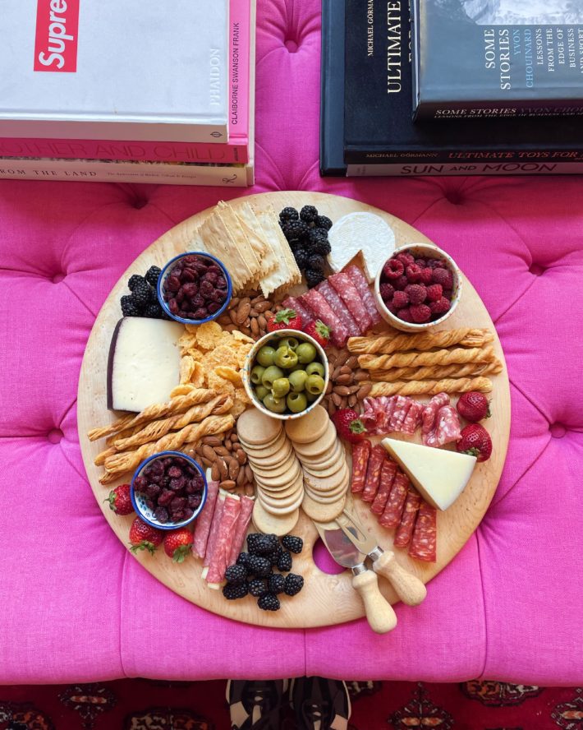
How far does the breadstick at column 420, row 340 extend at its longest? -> 0.166 m
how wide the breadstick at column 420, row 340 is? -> 0.017 m
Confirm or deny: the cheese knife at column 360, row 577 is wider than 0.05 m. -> no
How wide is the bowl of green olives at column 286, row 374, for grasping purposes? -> 0.097 m
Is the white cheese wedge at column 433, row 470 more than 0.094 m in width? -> no
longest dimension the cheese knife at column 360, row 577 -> 0.134 m
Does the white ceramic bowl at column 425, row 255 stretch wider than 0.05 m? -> yes
